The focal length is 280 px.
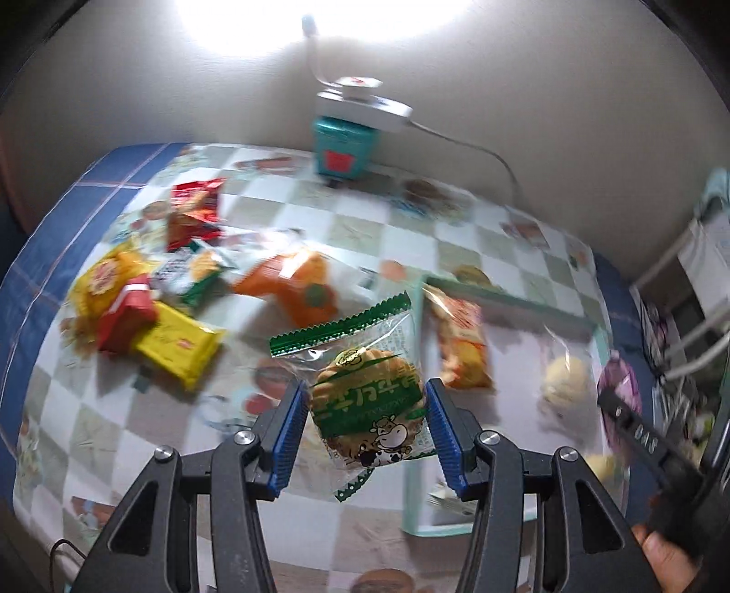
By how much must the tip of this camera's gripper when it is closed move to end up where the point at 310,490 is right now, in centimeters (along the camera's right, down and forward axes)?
(-4.1, 10.2, 5.2)

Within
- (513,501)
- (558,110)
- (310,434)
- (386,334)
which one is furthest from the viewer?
(558,110)

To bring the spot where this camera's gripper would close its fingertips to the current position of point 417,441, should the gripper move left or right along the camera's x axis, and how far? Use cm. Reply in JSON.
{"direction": "right", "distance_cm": 2.3}

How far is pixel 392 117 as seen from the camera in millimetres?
291

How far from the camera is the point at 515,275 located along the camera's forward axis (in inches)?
13.77

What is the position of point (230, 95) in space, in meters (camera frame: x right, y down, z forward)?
(-0.221, -0.363, 0.320)

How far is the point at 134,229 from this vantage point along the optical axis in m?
0.269

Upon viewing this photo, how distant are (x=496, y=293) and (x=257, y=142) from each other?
448 mm

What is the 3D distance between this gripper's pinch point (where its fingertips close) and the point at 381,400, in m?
0.025

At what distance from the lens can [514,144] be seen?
1.120 feet

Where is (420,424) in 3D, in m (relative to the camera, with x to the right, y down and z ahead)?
(0.023, 0.045, 0.107)

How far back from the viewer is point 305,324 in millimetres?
225

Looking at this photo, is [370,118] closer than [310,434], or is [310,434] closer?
[310,434]

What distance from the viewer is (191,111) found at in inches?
13.24

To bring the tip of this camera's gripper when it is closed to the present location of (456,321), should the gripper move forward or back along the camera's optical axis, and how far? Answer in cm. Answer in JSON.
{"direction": "forward", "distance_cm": 10.4}

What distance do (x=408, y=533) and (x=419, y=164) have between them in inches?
19.29

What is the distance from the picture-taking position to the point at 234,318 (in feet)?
0.798

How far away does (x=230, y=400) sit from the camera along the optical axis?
0.206m

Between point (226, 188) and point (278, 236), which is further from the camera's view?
point (226, 188)

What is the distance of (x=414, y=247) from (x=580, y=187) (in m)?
0.374

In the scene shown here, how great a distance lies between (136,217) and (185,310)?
211 mm

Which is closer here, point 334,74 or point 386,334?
point 386,334

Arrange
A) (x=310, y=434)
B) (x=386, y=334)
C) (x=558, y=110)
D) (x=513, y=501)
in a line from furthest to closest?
1. (x=558, y=110)
2. (x=310, y=434)
3. (x=386, y=334)
4. (x=513, y=501)

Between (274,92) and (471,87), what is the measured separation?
29.7 centimetres

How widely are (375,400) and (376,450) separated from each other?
2.1 centimetres

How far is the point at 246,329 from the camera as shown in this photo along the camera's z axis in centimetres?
24.1

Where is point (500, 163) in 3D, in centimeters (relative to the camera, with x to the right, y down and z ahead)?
(22.8, -24.9, 37.7)
